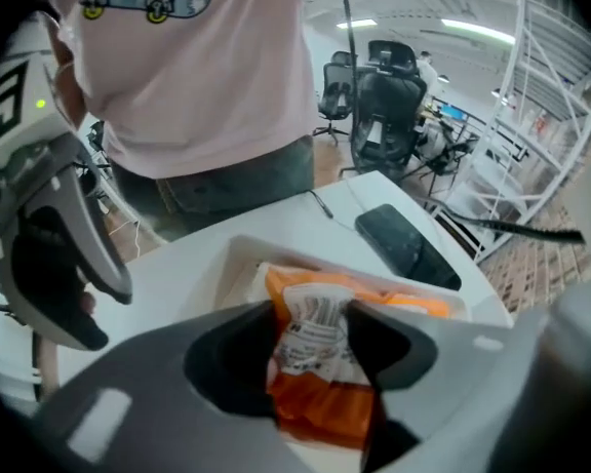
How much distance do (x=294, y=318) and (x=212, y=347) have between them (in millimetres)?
52

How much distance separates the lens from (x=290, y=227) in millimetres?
199

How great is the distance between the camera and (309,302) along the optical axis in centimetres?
8.8

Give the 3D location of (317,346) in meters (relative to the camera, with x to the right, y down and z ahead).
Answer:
(0.013, 0.068, 0.084)

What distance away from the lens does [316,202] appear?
0.735ft

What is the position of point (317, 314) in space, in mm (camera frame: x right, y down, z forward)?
(13, 47, 87)

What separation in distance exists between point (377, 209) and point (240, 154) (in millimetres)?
201

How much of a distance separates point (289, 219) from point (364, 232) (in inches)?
3.88

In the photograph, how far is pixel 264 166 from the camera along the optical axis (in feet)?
0.706

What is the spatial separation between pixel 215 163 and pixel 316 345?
228 millimetres

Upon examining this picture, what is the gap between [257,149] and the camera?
18.5cm

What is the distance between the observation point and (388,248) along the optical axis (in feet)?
0.531

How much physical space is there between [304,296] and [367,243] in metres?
0.122

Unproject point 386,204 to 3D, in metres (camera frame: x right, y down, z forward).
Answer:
(0.132, -0.045, 0.202)

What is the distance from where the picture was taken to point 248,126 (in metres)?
0.165

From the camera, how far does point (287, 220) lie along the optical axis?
0.678 feet

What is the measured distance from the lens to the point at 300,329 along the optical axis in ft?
0.284
